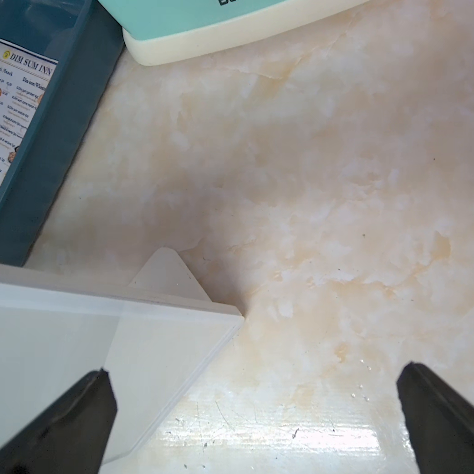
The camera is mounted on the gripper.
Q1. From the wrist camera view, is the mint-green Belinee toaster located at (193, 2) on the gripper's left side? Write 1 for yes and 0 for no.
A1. 1

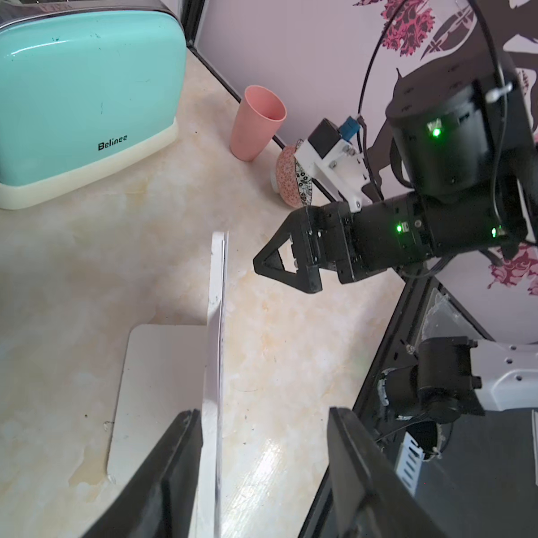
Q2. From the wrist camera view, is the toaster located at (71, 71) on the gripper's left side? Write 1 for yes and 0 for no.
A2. 1

